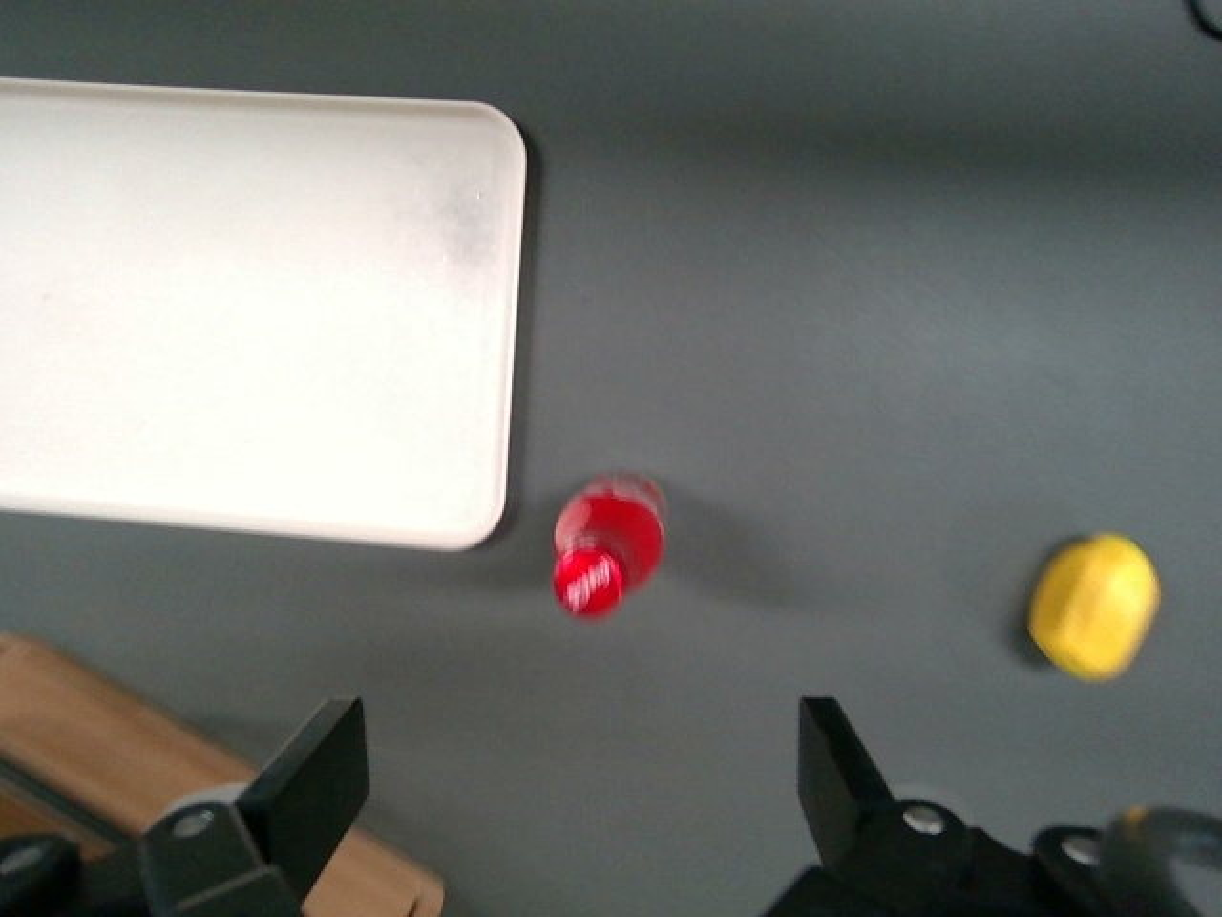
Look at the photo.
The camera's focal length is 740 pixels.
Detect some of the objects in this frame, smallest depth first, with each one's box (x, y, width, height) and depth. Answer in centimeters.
red bottle: [554, 474, 110, 145], 30.0 cm
yellow object: [1029, 533, 130, 147], 41.0 cm
brown wooden box: [0, 634, 443, 283], 44.6 cm
white tray: [0, 80, 525, 468], 46.1 cm

